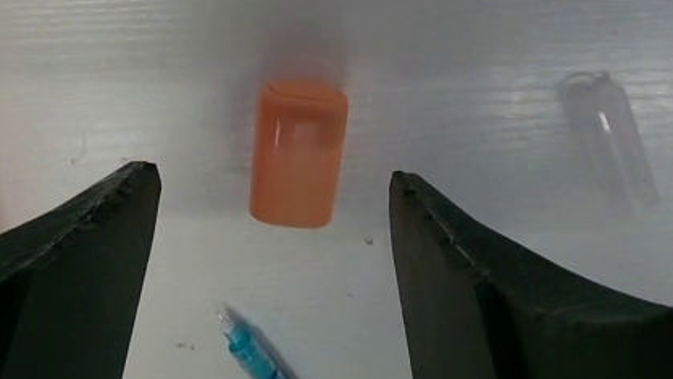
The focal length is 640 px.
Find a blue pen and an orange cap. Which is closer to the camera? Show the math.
Blue pen: at (247, 345), depth: about 21.3 cm
Orange cap: at (300, 113), depth: about 16.0 cm
Depths: 16.0 < 21.3
Closer to the camera: orange cap
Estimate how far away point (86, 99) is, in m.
0.179
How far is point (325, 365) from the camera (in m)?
0.222
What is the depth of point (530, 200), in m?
0.189
